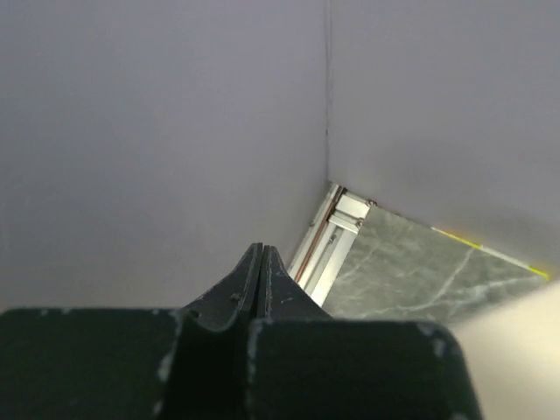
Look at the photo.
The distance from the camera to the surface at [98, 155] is 11.2cm.
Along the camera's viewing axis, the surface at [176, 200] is 16.1cm out.
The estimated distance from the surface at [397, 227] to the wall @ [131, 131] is 32.0cm.
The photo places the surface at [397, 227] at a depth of 37.8cm.
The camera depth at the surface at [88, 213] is 11.7cm.
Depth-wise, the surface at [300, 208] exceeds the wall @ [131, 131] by 24.4cm.
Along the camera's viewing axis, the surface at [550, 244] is 31.1cm out.
